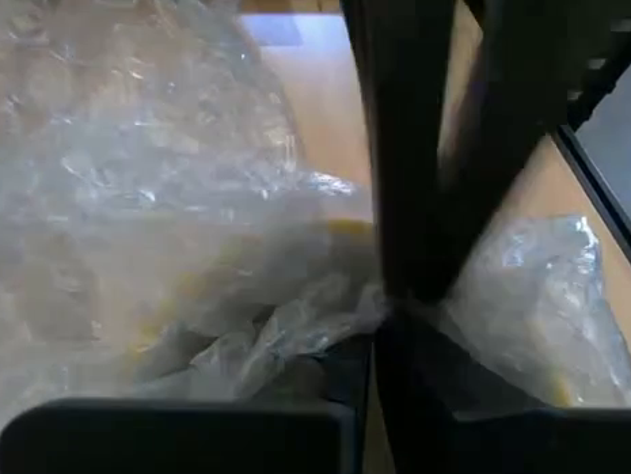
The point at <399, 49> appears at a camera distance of 6.4 centimeters.
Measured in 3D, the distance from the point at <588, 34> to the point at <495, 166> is 2.2 centimeters.
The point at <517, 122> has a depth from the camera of 6.5 centimeters.
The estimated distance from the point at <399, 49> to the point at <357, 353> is 4.8 centimeters.
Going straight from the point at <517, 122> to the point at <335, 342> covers 4.7 centimeters.
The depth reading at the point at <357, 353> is 7.3 centimeters.
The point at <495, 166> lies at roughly 6.7 centimeters from the camera.
